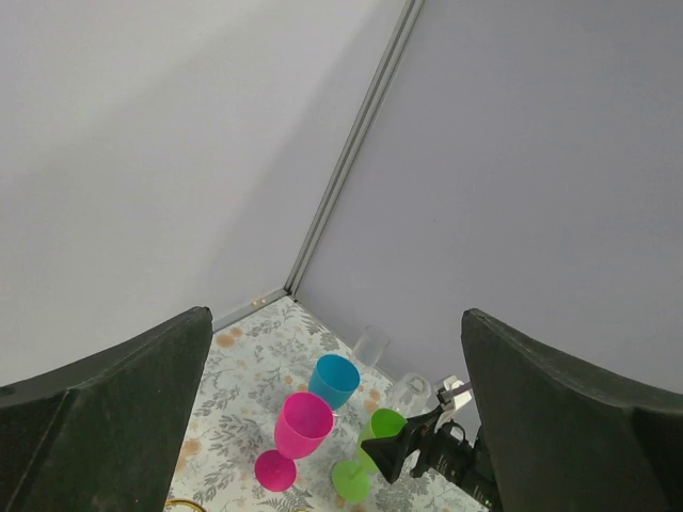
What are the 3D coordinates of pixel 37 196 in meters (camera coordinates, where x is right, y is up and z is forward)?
(-0.340, 0.072, 0.455)

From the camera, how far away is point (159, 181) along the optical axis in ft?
1.92

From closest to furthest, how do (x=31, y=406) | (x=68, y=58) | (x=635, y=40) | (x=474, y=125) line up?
(x=31, y=406), (x=68, y=58), (x=635, y=40), (x=474, y=125)

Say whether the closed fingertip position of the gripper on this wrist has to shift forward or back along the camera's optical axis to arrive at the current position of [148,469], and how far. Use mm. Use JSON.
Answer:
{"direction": "back", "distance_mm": 47}

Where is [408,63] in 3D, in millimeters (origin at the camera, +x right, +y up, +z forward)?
(133, 413, 863)

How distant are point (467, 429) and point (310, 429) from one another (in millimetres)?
508

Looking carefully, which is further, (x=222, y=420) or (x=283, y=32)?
(x=222, y=420)

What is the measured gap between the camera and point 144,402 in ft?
0.33

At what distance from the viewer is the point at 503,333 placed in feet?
0.38

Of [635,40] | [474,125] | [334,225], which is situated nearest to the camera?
[635,40]

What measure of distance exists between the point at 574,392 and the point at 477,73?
2.786 feet

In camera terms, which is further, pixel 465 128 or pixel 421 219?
pixel 421 219

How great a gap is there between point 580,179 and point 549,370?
2.608 ft

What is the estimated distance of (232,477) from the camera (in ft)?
2.25

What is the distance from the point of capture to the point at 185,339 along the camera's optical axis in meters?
0.13

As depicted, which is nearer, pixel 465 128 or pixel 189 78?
pixel 189 78

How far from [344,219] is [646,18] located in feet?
2.24

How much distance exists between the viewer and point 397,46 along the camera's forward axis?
84.9 cm

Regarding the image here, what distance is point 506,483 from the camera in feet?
0.36

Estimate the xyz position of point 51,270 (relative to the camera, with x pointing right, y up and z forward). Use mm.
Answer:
(-375, -12, 527)

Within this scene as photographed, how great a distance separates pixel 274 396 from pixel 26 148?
612 millimetres

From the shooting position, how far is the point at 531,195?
81.0cm

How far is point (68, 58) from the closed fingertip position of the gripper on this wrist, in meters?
0.42

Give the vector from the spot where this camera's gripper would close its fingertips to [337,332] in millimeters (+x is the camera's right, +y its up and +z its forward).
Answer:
(-15, -178, 1004)

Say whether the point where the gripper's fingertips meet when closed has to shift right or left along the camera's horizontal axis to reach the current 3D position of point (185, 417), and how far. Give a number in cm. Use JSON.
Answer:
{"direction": "left", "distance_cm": 4.5}

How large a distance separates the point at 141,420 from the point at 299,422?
0.64 meters

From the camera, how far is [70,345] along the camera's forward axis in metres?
0.63
